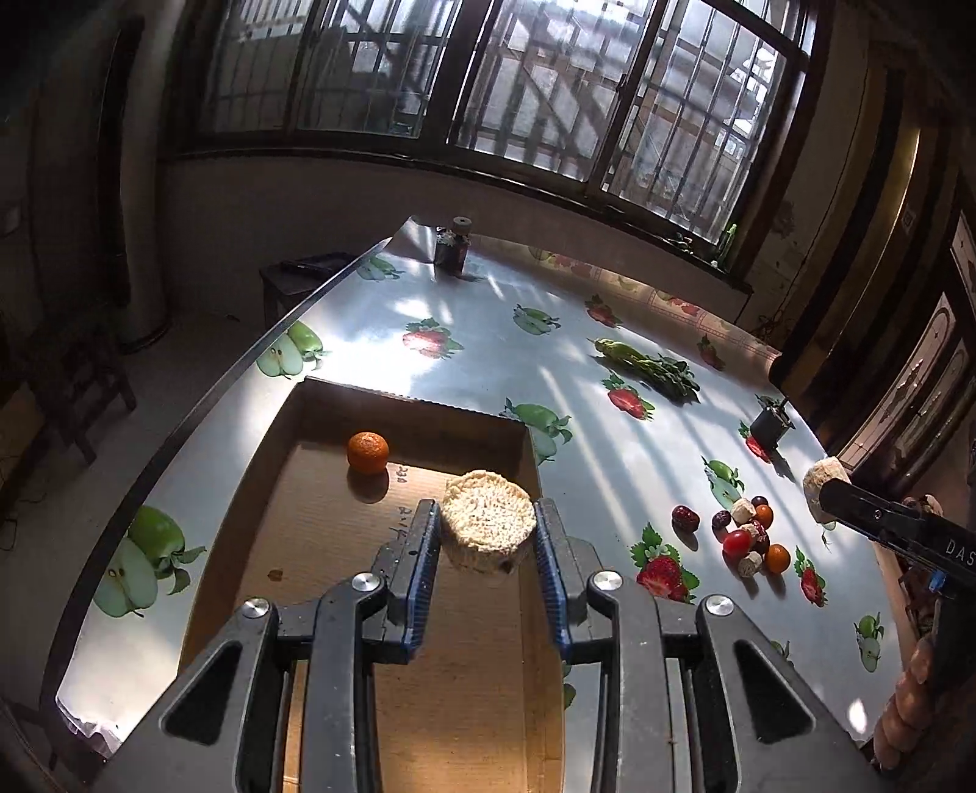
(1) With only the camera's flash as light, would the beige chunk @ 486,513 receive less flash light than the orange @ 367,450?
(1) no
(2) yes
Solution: (1)
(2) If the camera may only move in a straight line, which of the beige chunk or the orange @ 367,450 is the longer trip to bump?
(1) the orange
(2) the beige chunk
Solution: (1)
